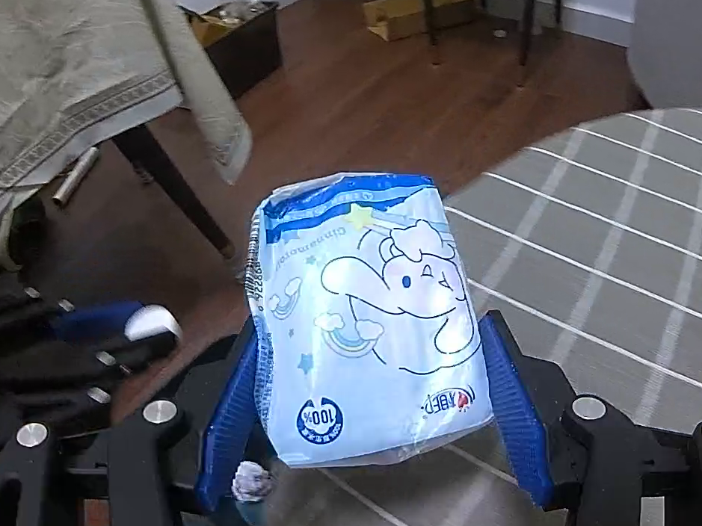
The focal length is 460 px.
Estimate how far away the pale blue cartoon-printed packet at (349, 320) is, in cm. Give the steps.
True span ≈ 5.5 cm
Edge pixels: (257, 333), (472, 304)
Apparent span = √((472 - 257)² + (333 - 304)²) = 217 px
Depth = focal length × true span / apparent span = 460 × 5.5 / 217 = 11.7 cm
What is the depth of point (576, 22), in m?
1.463
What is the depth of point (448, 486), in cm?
13.0
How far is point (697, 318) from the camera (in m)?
0.156
